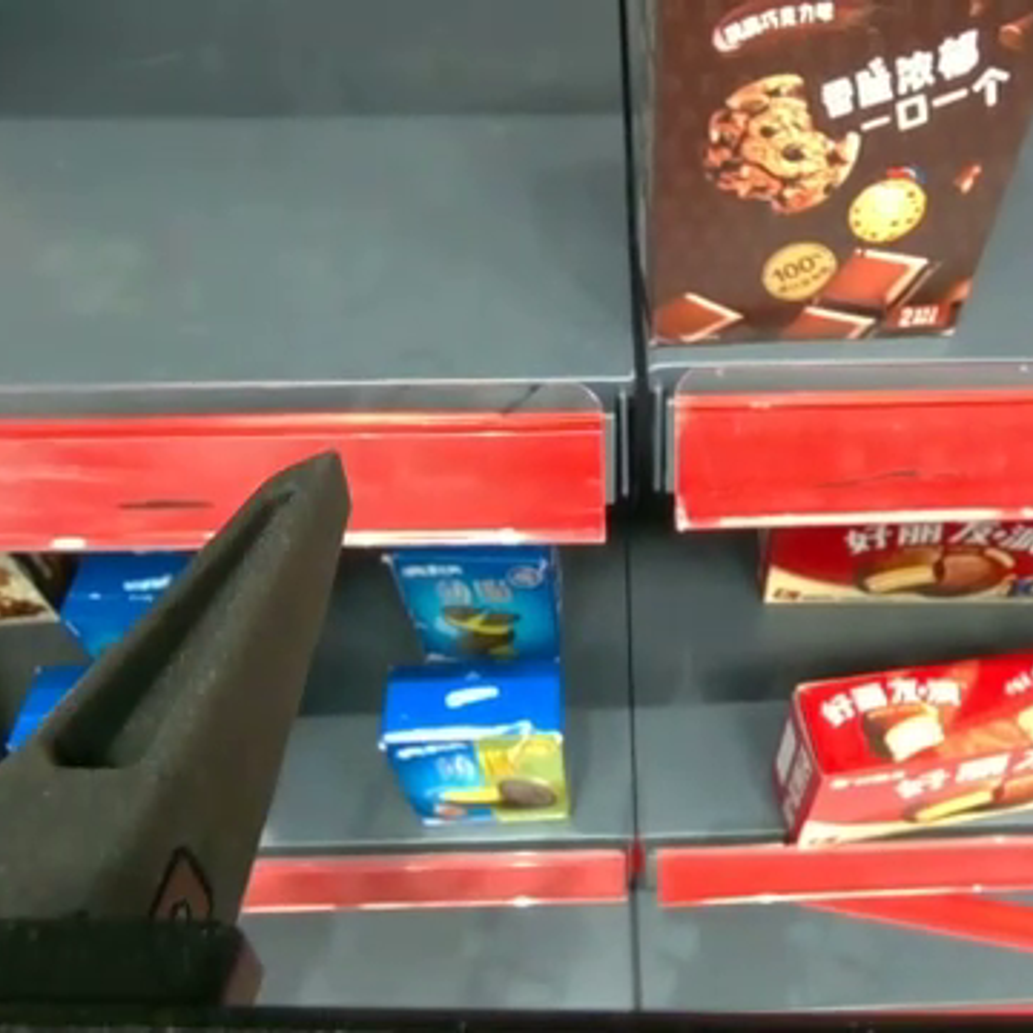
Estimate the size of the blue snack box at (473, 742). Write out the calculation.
Physical span ≈ 9.5 cm
Endpoints: (380, 747), (560, 739)
Apparent span = √((560 - 380)² + (747 - 739)²) = 180 px
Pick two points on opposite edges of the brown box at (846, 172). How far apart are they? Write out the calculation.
Physical span ≈ 8.8 cm
Endpoints: (641, 172), (1011, 172)
Apparent span = 1011 - 641 = 370 px
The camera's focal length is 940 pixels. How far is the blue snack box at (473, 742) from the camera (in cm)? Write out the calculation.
Depth = focal length × physical span / apparent span = 940 × 9.5 / 180 = 49.6 cm
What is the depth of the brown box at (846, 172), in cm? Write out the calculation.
Depth = focal length × physical span / apparent span = 940 × 8.8 / 370 = 22.4 cm
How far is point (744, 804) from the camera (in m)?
0.59
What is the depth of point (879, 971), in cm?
75.2
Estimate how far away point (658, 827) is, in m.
0.58
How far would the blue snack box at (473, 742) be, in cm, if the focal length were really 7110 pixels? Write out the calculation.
Depth = focal length × physical span / apparent span = 7110 × 9.5 / 180 = 375.2 cm
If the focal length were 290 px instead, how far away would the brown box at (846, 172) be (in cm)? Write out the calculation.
Depth = focal length × physical span / apparent span = 290 × 8.8 / 370 = 6.9 cm
